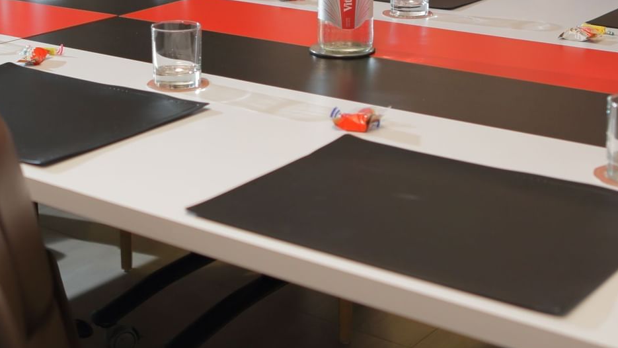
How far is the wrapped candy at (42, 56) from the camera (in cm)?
175.8
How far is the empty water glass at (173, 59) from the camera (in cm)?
160.0
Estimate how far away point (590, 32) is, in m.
1.851
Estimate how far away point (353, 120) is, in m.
1.400
